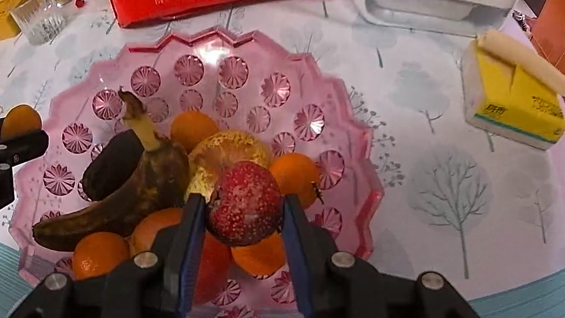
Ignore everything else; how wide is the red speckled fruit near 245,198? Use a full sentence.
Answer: To fit around the red speckled fruit near 245,198, the fingers should spread 2.7 centimetres.
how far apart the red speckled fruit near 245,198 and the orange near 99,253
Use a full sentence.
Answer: The vector from the red speckled fruit near 245,198 to the orange near 99,253 has a length of 12.2 centimetres.
